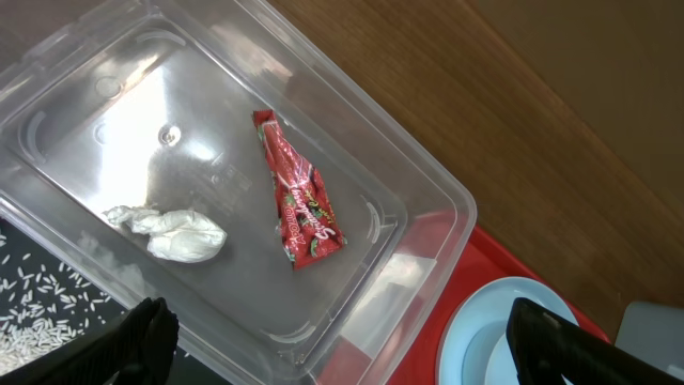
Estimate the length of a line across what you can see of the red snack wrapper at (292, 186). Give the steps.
Actual size ≈ 13.5 cm
Opposite edges: (263, 111), (320, 258)
Size in pixels = √((320 − 263)² + (258 − 111)²) = 158 px
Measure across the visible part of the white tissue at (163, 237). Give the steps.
Actual size ≈ 3.2 cm
Opposite edges: (163, 258), (165, 213)
Size in pixels = √((165 − 163)² + (258 − 213)²) = 45 px
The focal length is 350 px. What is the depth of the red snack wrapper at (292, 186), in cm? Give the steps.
Depth = focal length × actual size ÷ size in pixels = 350 × 13.5 ÷ 158 = 29.9 cm
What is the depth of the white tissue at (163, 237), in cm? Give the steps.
Depth = focal length × actual size ÷ size in pixels = 350 × 3.2 ÷ 45 = 24.9 cm
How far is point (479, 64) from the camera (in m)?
0.416
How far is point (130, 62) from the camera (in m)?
0.286
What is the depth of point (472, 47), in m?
0.418
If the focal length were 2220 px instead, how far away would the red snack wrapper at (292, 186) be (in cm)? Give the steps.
Depth = focal length × actual size ÷ size in pixels = 2220 × 13.5 ÷ 158 = 189.7 cm
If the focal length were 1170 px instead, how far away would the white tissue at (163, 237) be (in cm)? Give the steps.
Depth = focal length × actual size ÷ size in pixels = 1170 × 3.2 ÷ 45 = 83.2 cm
